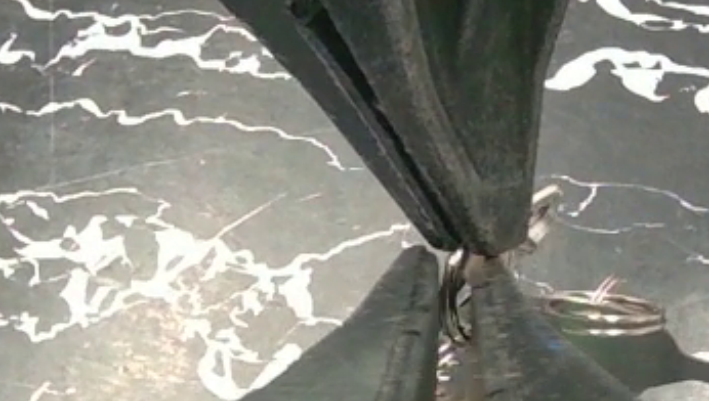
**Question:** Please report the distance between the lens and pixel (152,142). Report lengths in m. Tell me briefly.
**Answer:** In camera coordinates, pixel (152,142) has a depth of 0.373 metres.

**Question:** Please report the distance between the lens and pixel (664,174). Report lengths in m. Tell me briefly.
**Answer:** In camera coordinates, pixel (664,174) has a depth of 0.330 metres.

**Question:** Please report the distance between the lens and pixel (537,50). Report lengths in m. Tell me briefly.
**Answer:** In camera coordinates, pixel (537,50) has a depth of 0.133 metres.

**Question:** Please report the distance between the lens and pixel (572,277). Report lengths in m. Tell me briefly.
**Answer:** In camera coordinates, pixel (572,277) has a depth of 0.316 metres.

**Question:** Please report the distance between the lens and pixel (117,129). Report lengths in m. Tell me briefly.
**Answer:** In camera coordinates, pixel (117,129) has a depth of 0.379 metres.

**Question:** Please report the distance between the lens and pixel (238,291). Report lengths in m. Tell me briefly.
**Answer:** In camera coordinates, pixel (238,291) has a depth of 0.334 metres.

